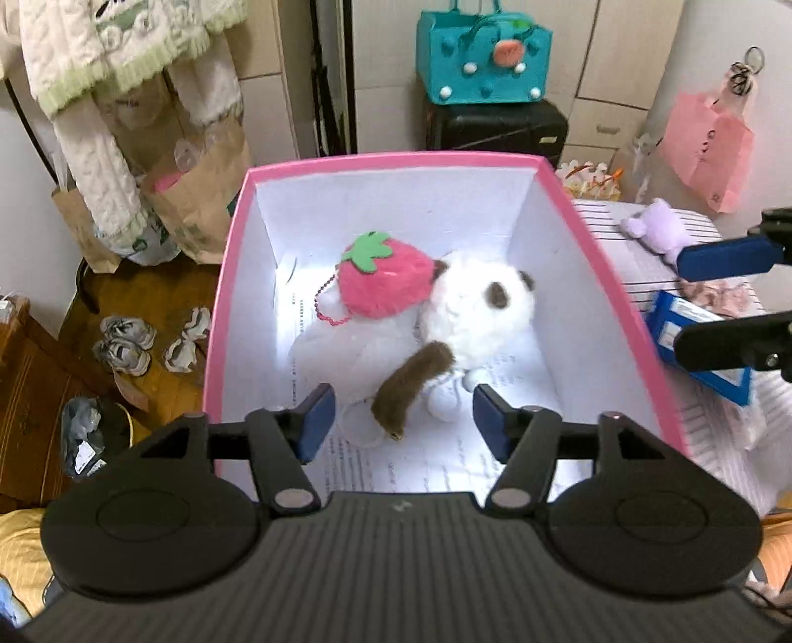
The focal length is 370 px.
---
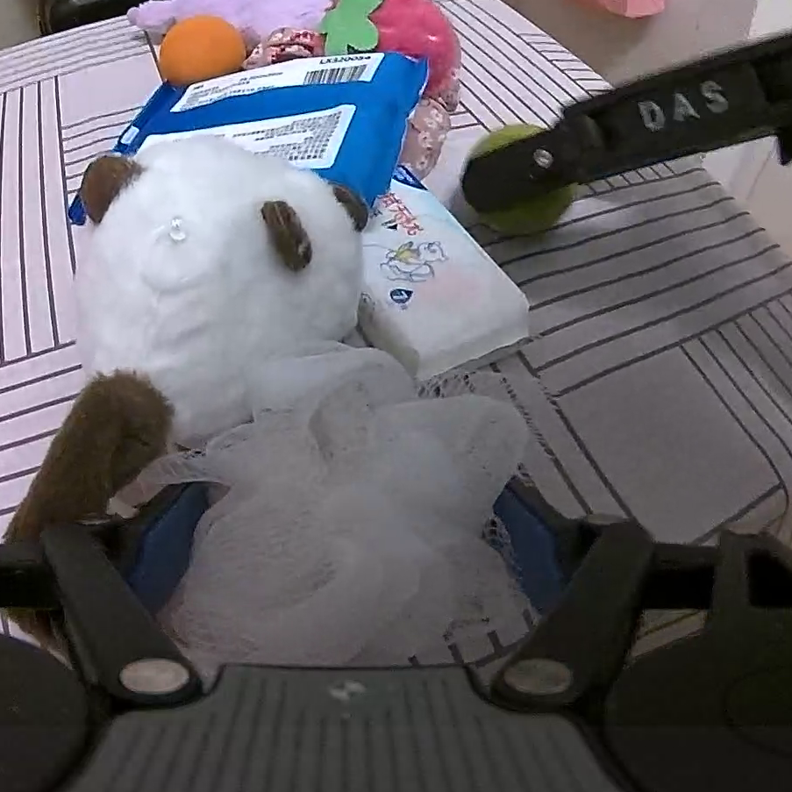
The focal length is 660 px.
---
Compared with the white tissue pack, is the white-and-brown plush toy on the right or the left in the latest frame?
Left.
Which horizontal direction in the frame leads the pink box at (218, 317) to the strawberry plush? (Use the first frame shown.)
Right.
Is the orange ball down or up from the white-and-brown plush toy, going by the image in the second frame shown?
Up.
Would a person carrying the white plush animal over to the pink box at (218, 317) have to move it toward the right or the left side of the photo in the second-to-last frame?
Left.
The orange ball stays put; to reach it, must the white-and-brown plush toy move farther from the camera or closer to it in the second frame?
Farther.
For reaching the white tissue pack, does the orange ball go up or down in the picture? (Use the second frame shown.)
Down.
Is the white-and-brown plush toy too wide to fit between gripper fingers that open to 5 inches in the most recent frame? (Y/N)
N.
